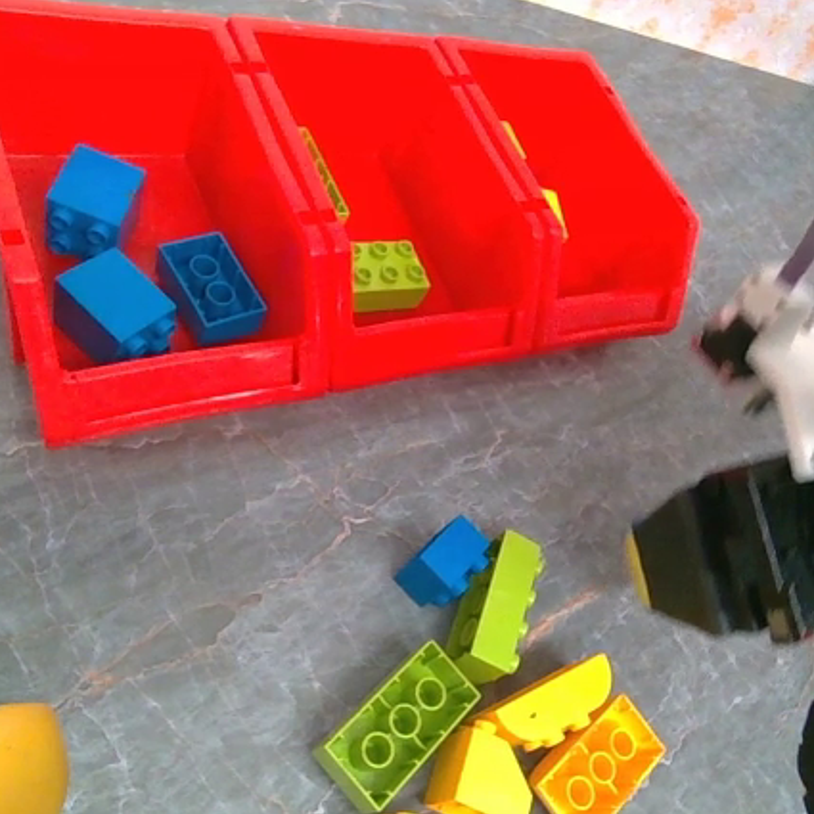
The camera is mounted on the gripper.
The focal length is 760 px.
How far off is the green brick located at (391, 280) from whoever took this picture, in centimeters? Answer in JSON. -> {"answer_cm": 40}
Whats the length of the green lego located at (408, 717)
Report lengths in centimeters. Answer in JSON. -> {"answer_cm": 7}
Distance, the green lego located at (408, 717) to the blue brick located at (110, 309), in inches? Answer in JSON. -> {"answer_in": 8}
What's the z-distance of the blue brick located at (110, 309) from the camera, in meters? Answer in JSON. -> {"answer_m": 0.31}
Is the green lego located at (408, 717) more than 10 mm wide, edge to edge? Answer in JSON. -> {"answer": true}
